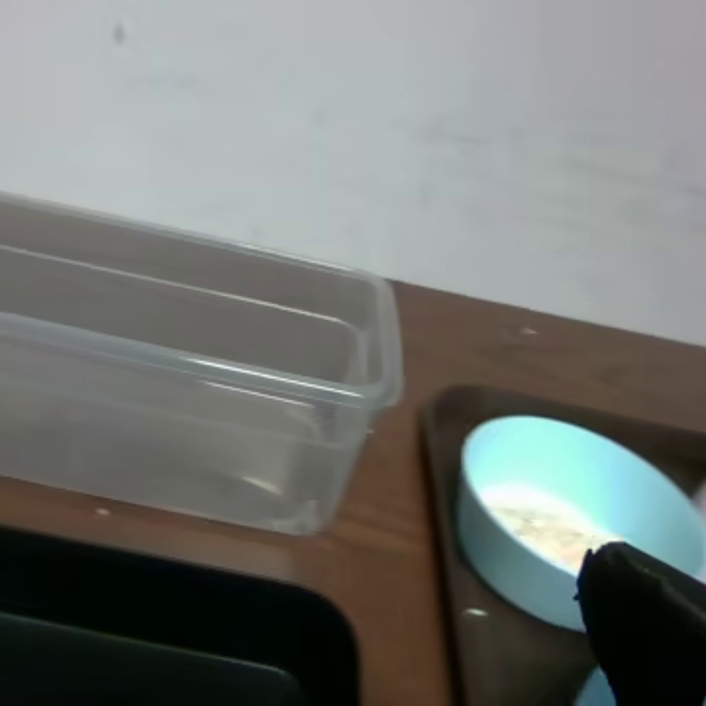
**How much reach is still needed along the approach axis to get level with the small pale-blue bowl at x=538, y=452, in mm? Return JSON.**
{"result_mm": 236}

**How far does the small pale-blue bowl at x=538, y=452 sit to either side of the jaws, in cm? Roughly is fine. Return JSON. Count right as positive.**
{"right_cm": 15}

